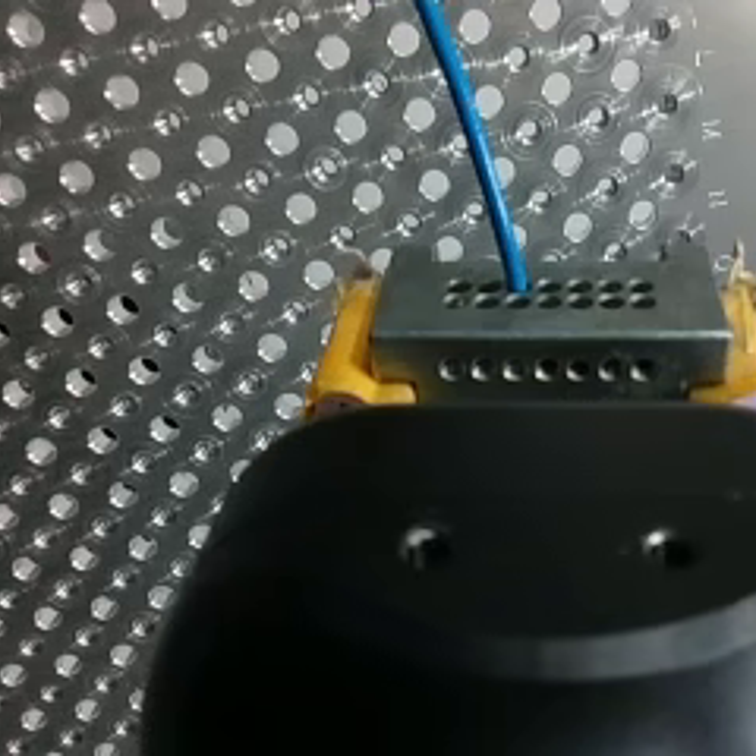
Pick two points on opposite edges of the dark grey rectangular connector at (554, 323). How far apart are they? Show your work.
Physical span: about 4.7 cm
Edge pixels: (372, 326), (725, 322)
Span in pixels = sqrt((725 - 372)^2 + (326 - 322)^2) = 353 px
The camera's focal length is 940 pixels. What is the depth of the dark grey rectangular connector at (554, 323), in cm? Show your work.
Distance from the camera = focal length * physical span / span in pixels = 940 * 4.7 / 353 = 12.5 cm
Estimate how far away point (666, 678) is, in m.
0.064
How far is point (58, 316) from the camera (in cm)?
28.8
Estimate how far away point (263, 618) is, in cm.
7.0
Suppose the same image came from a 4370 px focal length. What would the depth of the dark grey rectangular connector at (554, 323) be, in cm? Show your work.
Distance from the camera = focal length * physical span / span in pixels = 4370 * 4.7 / 353 = 58.2 cm
